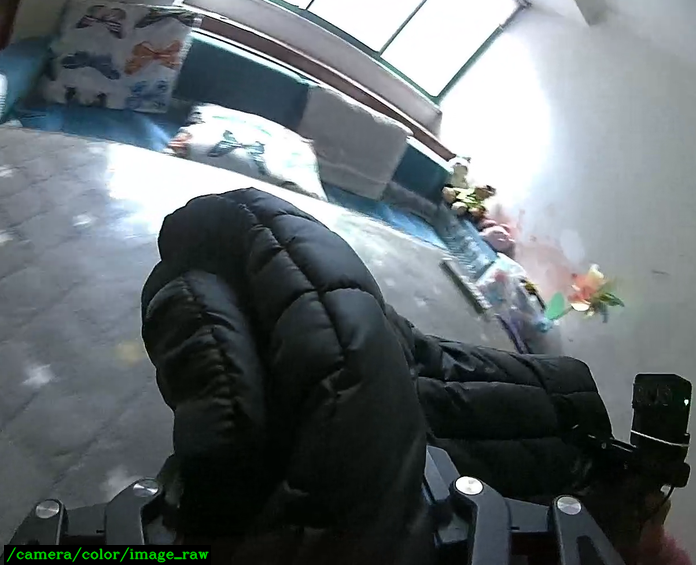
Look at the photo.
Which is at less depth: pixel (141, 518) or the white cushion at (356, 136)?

Pixel (141, 518) is nearer the lens.

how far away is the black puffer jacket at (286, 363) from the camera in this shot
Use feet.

The camera is 0.3 ft from the black puffer jacket at (286, 363).

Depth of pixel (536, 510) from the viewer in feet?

The depth is 0.2 ft.

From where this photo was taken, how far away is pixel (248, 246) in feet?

Roughly 0.4 ft from the viewpoint.

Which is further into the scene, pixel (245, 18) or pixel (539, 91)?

Pixel (539, 91) is further.

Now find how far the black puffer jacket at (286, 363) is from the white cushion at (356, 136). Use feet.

Somewhere around 6.6 ft.

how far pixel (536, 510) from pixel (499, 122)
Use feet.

About 10.4 ft, straight-line.

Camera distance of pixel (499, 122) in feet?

Approximately 8.6 ft.

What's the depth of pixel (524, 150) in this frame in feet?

It's about 7.9 ft away.

